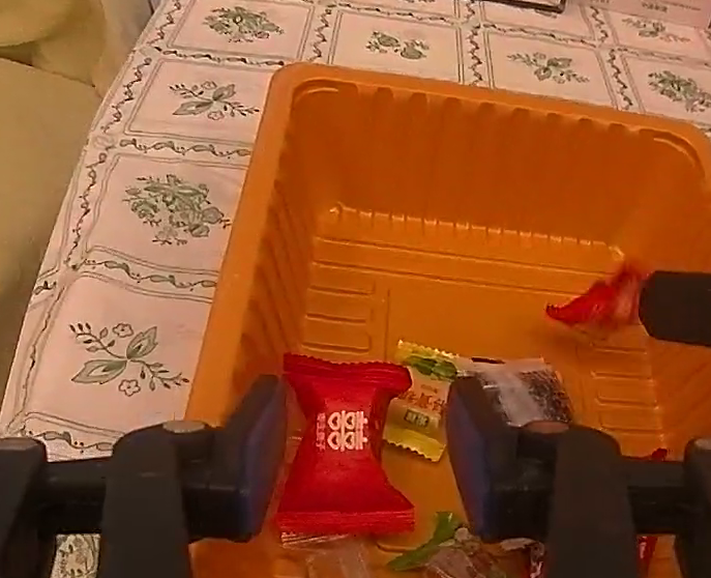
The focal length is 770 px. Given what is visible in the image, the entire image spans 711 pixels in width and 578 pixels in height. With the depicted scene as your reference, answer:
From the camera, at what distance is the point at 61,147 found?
903 mm

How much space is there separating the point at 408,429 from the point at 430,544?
4.8cm

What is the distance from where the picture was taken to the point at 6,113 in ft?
3.048

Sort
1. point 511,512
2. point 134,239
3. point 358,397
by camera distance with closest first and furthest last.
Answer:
point 511,512
point 358,397
point 134,239

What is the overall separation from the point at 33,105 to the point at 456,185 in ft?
2.529

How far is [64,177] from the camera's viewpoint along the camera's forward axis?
2.871ft

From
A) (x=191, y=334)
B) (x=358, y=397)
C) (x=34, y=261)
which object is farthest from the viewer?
(x=34, y=261)

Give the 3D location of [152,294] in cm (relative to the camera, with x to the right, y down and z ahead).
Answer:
(-8.9, 0.3, 33.3)

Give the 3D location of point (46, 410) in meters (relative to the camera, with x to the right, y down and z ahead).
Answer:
(-0.123, 0.050, 0.289)

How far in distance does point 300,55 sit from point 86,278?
21.3cm

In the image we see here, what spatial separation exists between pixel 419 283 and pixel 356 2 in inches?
10.06

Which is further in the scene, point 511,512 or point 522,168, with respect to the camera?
point 522,168

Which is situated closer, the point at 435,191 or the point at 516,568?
the point at 516,568

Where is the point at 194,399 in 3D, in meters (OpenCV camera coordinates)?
(-0.049, 0.034, 0.231)

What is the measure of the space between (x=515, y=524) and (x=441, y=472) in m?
0.198

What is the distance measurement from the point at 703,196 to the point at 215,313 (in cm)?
22.9

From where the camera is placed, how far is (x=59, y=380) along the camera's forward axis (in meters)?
0.299

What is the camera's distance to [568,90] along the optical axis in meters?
0.473

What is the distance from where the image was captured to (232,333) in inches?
9.80

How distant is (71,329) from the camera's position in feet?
1.031

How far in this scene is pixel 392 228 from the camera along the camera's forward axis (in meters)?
0.378

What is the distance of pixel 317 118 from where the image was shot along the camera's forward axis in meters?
0.352

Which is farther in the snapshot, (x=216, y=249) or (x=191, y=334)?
(x=216, y=249)
